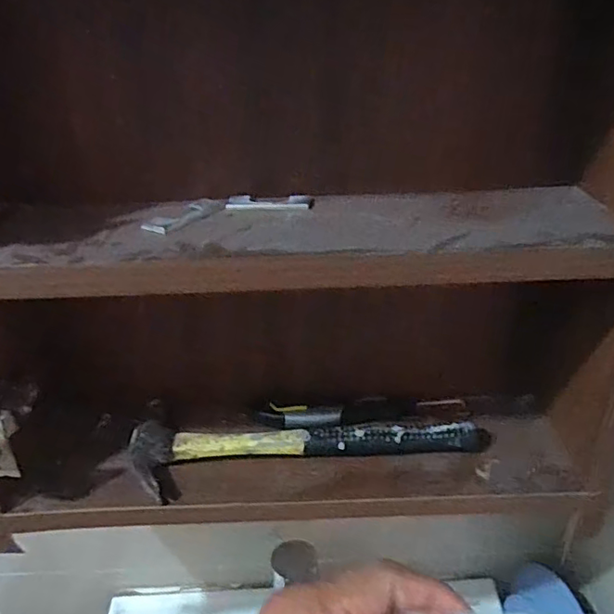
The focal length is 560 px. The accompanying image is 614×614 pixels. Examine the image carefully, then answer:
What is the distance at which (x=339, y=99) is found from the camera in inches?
16.71

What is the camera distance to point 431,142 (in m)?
0.431

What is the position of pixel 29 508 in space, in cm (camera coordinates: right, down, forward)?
(-22.0, 16.0, 44.4)

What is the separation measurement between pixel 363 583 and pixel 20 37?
0.392 m

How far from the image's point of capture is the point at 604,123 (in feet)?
1.296

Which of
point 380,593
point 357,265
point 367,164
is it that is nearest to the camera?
point 380,593

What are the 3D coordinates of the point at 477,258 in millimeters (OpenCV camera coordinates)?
(106, -30, 350)

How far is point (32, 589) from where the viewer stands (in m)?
0.736

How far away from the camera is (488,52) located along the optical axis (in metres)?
0.398

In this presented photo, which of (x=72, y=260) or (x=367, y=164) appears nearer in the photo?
(x=72, y=260)

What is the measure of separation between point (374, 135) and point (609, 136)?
6.47 inches

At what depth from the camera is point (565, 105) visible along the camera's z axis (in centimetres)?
40.0

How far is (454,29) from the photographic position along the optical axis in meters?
0.394

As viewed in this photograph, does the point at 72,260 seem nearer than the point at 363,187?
Yes

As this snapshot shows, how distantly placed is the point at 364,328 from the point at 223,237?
0.208m

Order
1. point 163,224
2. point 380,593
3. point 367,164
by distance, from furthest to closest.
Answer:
point 367,164
point 163,224
point 380,593

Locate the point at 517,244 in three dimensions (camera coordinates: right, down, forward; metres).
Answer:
(0.132, -0.039, 0.353)

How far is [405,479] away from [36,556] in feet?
1.797

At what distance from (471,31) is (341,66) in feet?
0.307

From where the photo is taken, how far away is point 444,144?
430 mm

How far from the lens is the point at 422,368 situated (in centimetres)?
53.8

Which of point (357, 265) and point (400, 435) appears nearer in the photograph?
point (357, 265)

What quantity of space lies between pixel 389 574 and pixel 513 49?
0.350m
